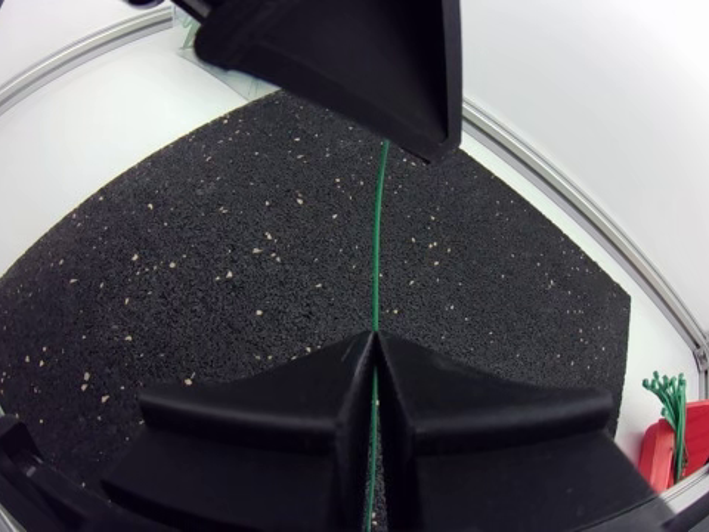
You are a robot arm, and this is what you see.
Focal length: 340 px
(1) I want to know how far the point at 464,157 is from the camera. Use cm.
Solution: Estimated at 43.3 centimetres.
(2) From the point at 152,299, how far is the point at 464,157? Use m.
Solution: Roughly 0.412 metres in a straight line.
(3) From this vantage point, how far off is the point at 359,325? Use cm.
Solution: It's about 26.7 centimetres away.
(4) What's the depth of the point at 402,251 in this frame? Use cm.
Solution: Roughly 31.7 centimetres.
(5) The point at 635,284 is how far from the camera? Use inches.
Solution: Roughly 17.8 inches.
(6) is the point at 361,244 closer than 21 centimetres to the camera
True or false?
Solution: false
